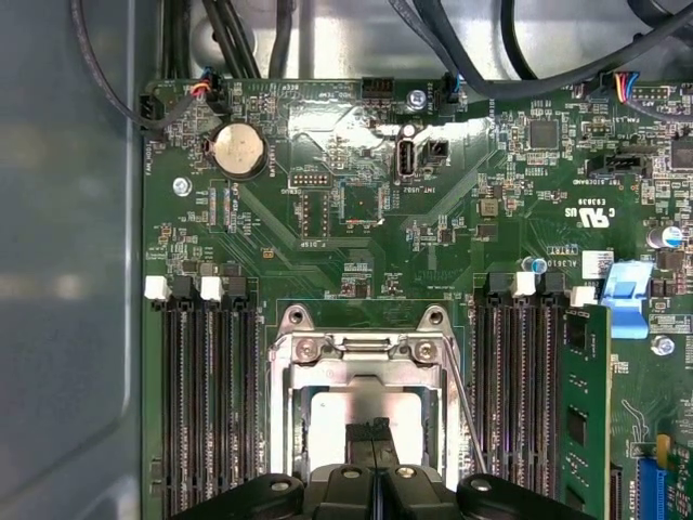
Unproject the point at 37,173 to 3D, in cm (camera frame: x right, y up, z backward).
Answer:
(-8.5, 2.5, -11.8)

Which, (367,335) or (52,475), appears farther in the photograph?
(367,335)

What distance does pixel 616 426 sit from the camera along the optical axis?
0.567 ft

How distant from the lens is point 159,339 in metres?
0.170

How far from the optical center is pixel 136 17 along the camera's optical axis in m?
0.170

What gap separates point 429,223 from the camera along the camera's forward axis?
17.3cm

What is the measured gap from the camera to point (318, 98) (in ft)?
0.568

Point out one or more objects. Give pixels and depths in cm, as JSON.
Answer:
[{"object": "green circuit board", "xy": [357, 217], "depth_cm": 17.3}, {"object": "coin cell battery", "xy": [239, 150], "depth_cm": 16.7}, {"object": "green memory module", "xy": [585, 412], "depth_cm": 15.1}, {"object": "cpu cover", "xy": [287, 424], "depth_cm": 17.0}]

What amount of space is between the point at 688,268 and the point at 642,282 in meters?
0.025

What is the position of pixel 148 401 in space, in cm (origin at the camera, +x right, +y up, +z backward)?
(-7.8, -5.5, -17.0)

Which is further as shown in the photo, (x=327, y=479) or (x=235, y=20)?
(x=235, y=20)

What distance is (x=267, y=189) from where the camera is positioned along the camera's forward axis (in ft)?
0.568

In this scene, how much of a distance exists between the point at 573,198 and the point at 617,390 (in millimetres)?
80

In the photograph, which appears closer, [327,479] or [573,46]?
[327,479]

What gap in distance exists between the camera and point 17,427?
0.111 meters

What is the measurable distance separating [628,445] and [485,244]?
10.1 cm

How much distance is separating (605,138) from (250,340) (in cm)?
16.5

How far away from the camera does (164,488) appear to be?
0.170 meters
